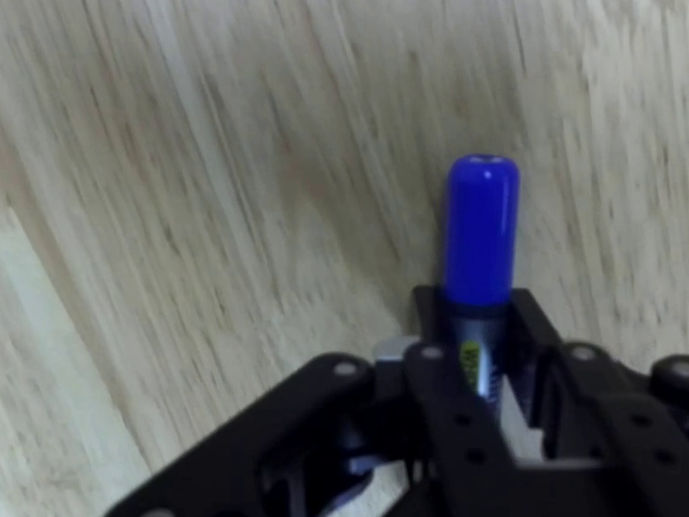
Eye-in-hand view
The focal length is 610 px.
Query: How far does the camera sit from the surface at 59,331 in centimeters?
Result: 18.4 centimetres.
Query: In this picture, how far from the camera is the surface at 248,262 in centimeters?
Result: 17.4 centimetres.
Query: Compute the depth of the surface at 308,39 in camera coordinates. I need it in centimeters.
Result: 15.4 centimetres.
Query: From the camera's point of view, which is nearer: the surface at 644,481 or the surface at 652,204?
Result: The surface at 644,481.
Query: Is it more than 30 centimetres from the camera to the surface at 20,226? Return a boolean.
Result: False
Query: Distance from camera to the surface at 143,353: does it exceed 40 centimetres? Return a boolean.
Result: False
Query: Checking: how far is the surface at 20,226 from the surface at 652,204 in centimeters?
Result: 17.6 centimetres.
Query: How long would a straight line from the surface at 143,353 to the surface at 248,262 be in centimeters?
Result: 4.5 centimetres.
